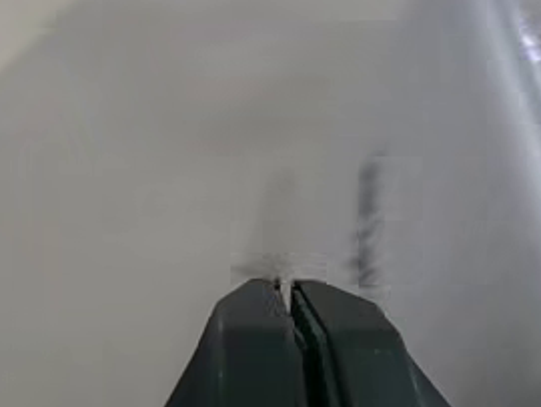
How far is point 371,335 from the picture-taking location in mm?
76

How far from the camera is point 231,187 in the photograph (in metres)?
0.278

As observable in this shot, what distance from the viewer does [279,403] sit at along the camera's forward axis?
6.7 cm

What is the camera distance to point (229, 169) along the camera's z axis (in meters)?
0.289

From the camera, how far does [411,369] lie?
2.88 inches

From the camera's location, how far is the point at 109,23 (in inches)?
16.51

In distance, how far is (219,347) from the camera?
0.074 metres
